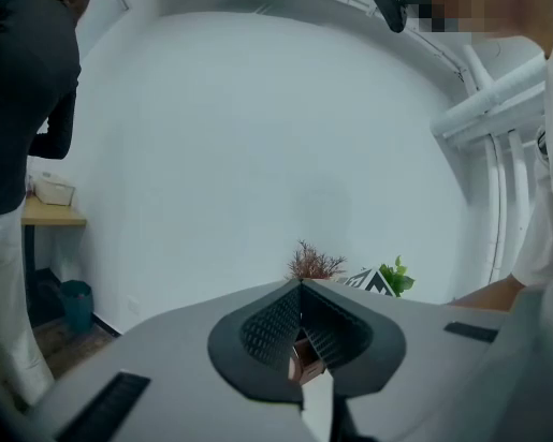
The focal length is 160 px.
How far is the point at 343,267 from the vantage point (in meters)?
0.732

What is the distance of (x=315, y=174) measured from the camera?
72.9cm

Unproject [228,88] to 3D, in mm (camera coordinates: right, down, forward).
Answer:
(-290, -714, 717)

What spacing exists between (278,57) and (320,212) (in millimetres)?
1001

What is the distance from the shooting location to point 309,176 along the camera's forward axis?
2.389ft

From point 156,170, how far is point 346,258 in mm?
1036

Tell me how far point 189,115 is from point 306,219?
0.812 metres

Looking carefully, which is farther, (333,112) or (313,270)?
(333,112)

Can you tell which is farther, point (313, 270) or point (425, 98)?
point (425, 98)

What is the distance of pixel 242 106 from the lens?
2.360 feet

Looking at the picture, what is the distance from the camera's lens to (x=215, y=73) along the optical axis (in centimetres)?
71.4

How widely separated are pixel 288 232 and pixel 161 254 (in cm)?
62.0

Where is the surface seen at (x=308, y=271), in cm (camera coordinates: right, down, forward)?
(12.4, 20.4, 62.4)

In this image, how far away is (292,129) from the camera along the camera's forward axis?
0.726 metres

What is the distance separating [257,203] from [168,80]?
3.196 feet

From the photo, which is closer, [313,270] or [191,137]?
[313,270]

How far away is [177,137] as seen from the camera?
0.714 meters

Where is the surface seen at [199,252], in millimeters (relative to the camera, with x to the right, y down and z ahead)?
(-353, 147, 721)

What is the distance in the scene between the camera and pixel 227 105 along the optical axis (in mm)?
718

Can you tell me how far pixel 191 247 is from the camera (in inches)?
28.36

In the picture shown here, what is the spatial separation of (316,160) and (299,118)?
9.71 inches
